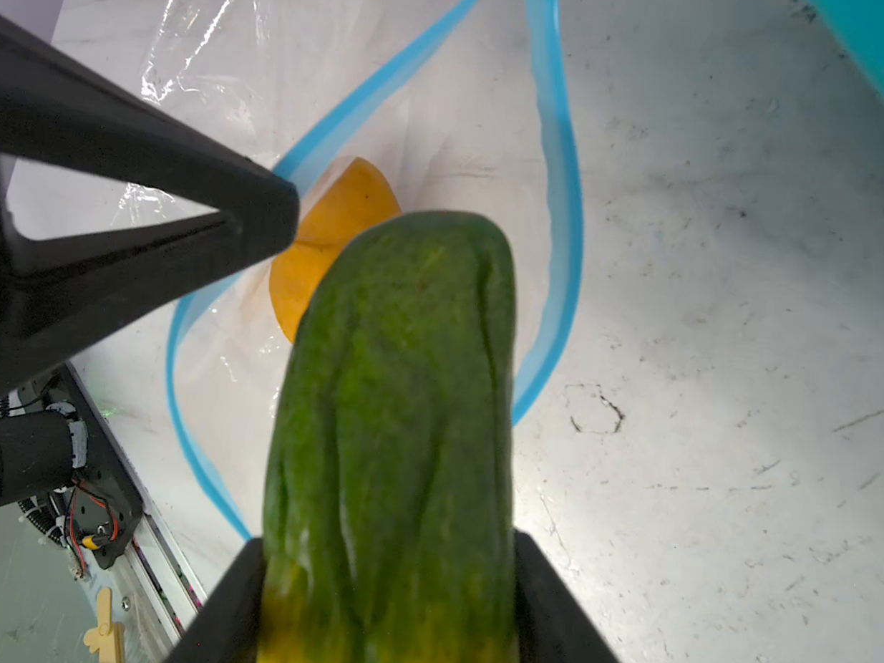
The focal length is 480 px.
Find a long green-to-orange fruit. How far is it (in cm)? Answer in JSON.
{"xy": [389, 578], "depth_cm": 7.0}
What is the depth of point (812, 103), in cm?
16.6
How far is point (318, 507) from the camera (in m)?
0.07
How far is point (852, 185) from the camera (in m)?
0.16
